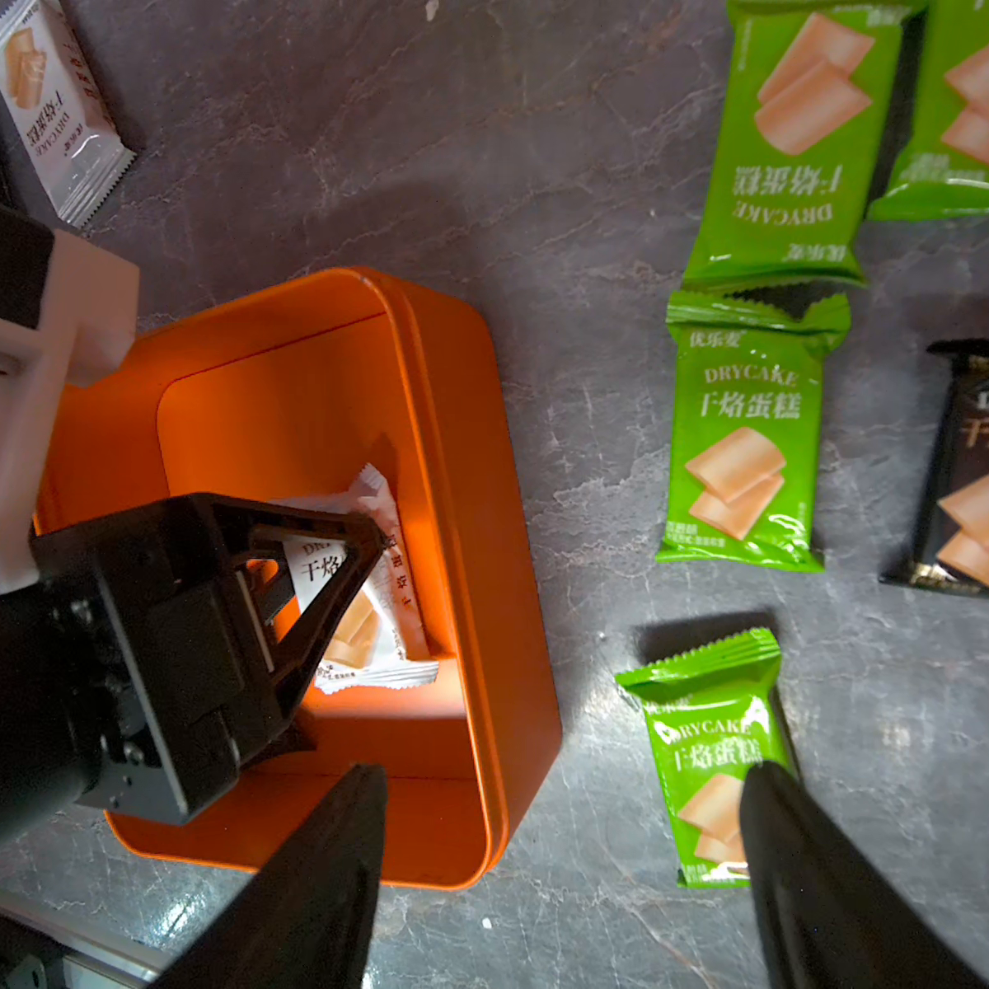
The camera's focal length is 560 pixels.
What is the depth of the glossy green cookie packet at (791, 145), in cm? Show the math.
True size ~ 4.3 cm
Endpoints: (721, 134), (875, 159)
Apparent size = sqrt((875 - 721)**2 + (159 - 134)**2) = 156 px
Depth = focal length * true size / apparent size = 560 * 4.3 / 156 = 15.4 cm
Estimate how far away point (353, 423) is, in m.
0.234
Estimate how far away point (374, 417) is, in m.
0.230
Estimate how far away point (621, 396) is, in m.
0.198
